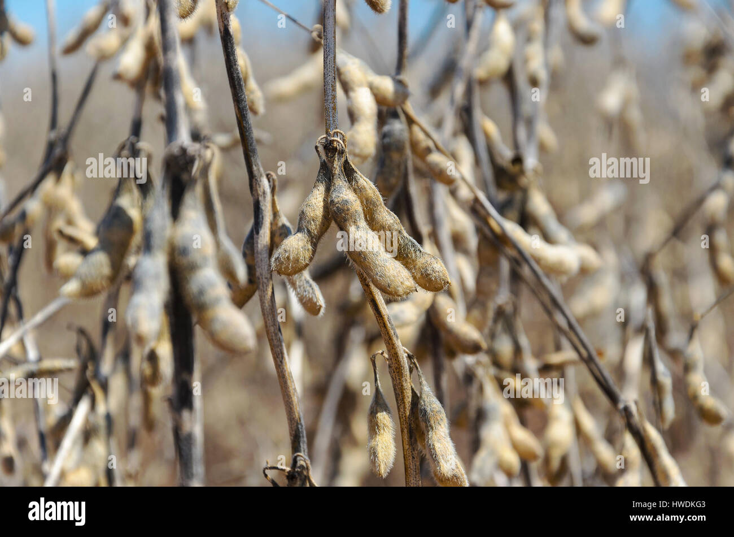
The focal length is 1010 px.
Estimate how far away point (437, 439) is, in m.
0.247
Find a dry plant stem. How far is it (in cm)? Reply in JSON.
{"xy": [555, 307], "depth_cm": 34.7}
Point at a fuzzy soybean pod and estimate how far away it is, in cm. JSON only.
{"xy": [206, 280], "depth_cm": 27.7}
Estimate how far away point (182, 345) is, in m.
0.294
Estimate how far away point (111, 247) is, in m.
0.293
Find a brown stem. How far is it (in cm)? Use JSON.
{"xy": [396, 379], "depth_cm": 25.0}
